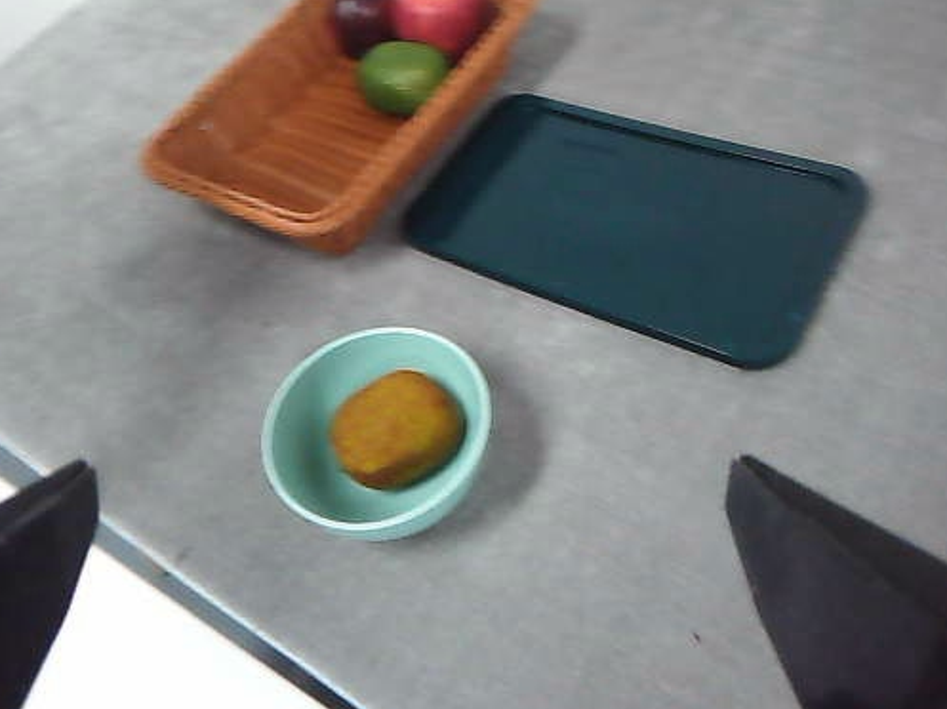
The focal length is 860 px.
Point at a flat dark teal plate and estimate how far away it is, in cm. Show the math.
Pixel: (639, 223)
Edge pixels: (455, 150), (829, 281)
Span in pixels = sqrt((829 - 455)**2 + (281 - 150)**2) = 396 px
True span ~ 26.9 cm
Depth = focal length * true span / span in pixels = 860 * 26.9 / 396 = 58.4 cm
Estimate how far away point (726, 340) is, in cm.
49.0
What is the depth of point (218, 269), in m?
0.622
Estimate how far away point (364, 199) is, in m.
0.551
